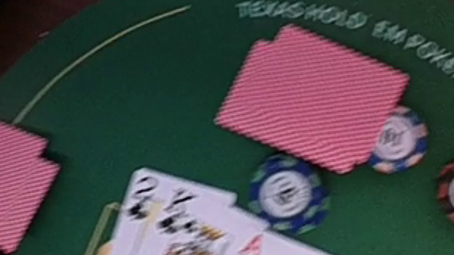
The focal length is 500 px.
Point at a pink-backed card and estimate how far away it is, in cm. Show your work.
Pixel: (307, 96)
Edge pixels: (242, 69), (381, 127)
Size in pixels = √((381 − 242)² + (127 − 69)²) = 151 px
Actual size ≈ 9.6 cm
Depth = focal length × actual size ÷ size in pixels = 500 × 9.6 ÷ 151 = 31.8 cm
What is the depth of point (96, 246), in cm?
29.7
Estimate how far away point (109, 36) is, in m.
0.352
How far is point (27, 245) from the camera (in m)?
0.304
